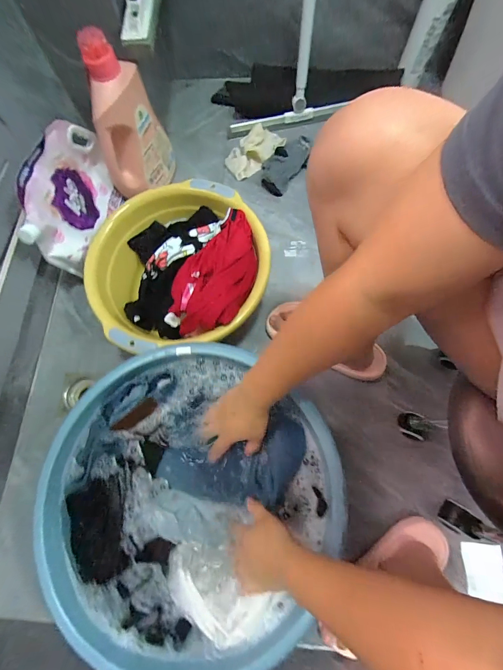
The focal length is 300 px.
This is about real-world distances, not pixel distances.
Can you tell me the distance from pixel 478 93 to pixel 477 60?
0.261ft

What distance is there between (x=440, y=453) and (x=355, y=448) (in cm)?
16.0

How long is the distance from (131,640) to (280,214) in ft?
2.86

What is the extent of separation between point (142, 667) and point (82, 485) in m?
0.25

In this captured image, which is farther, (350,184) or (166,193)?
(166,193)

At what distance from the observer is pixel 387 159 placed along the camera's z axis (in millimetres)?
264

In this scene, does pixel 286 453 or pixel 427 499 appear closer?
pixel 286 453

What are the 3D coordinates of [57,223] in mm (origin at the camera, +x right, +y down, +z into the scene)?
(-418, -240, 654)

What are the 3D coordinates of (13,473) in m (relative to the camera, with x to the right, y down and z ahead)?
(-0.507, 0.296, 0.648)

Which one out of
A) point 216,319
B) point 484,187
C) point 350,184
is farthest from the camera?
point 216,319

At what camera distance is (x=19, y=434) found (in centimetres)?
68.0

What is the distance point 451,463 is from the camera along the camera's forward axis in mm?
587

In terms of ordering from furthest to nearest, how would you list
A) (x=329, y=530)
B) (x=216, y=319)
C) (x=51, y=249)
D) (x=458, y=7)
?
(x=458, y=7)
(x=51, y=249)
(x=216, y=319)
(x=329, y=530)

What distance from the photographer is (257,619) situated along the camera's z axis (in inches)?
16.54

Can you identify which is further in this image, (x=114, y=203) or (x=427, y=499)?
(x=114, y=203)

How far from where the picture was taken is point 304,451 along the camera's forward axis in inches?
19.23

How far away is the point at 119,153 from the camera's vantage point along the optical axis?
27.58 inches

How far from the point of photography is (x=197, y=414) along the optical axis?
1.714ft

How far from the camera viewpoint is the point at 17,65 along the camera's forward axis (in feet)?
2.41

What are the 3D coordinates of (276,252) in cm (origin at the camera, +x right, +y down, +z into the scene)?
(6.6, -21.5, 79.6)

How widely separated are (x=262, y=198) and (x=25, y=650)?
3.358 feet

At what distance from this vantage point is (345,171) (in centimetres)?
28.7

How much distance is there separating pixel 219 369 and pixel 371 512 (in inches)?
15.92
